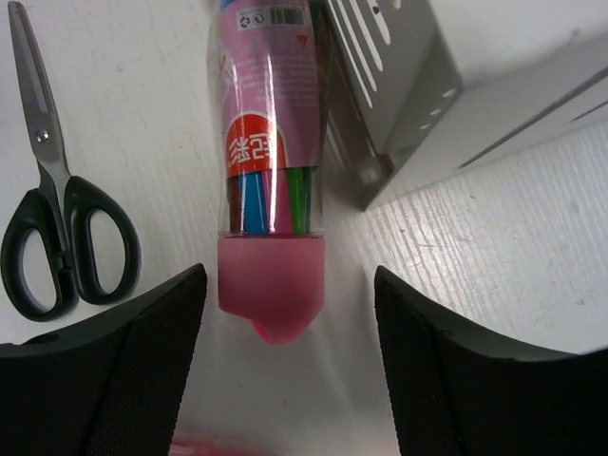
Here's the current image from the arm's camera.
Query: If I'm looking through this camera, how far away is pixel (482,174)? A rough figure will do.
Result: The distance from the camera to pixel (482,174) is 16 centimetres.
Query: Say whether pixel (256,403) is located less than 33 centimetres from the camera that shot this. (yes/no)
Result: Yes
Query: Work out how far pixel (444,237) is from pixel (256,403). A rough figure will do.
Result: As the crow flies, pixel (444,237) to pixel (256,403) is 11 centimetres.
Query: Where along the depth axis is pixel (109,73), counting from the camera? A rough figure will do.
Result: Along the camera's viewing axis, pixel (109,73) is 18 centimetres out.
